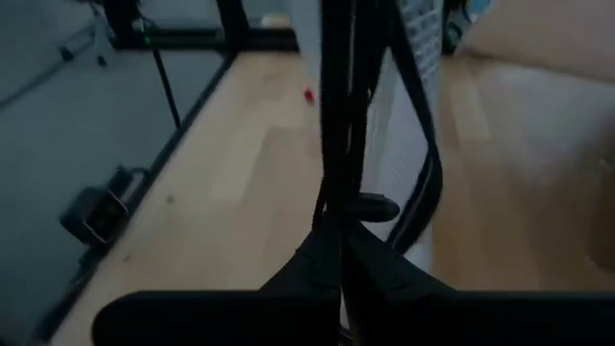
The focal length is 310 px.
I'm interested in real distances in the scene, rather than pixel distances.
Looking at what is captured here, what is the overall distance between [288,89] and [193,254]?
9.68 inches

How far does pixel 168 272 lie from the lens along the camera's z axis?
267 mm

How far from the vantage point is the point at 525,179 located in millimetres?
312

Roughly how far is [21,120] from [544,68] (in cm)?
195.1

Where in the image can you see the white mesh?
[424, 48]

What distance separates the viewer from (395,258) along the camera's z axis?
0.073 meters

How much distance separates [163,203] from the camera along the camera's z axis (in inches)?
12.29

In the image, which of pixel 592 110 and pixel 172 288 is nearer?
pixel 172 288

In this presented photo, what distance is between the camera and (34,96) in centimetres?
155.4

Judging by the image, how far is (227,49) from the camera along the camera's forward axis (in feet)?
1.636

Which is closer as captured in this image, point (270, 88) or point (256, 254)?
point (256, 254)

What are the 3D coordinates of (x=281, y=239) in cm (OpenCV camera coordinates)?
(-2.6, 5.9, 28.2)

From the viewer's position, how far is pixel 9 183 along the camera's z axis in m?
1.190

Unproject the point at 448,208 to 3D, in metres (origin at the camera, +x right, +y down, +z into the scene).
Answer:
(0.132, 0.032, 0.295)

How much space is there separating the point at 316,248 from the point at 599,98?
48.2cm

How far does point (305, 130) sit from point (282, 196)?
96 mm

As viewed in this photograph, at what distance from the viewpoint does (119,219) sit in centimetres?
30.0

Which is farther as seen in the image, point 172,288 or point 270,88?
point 270,88
